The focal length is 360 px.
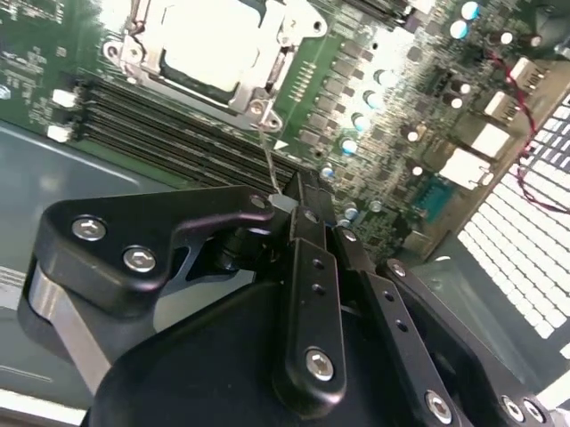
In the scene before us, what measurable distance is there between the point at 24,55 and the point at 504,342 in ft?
0.89

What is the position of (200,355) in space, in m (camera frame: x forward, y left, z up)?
(0.062, 0.014, -0.025)

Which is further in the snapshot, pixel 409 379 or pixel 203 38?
pixel 203 38

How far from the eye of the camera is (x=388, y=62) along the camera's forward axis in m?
0.19

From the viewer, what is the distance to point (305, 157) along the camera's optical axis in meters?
0.21

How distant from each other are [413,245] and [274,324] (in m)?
0.16

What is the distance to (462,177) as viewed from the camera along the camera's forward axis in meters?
0.19

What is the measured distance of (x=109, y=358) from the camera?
0.198ft

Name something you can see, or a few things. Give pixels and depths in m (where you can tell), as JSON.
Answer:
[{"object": "pale square cpu", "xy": [214, 45], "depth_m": 0.179}, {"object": "thin wire locking lever", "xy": [269, 160]}, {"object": "silver-grey cpu cover", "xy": [142, 49], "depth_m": 0.181}]

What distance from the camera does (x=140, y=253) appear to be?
7.1 cm

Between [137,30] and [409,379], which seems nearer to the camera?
[409,379]

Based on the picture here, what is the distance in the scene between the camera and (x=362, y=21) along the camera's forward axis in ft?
0.59

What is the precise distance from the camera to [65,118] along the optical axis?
0.612 ft

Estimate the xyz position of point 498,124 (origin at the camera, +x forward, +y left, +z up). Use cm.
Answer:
(18.3, -11.3, 4.6)

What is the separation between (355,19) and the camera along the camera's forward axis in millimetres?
180

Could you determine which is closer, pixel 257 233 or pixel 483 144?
pixel 257 233

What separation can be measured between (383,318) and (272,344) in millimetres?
28

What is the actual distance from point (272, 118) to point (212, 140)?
0.04 meters
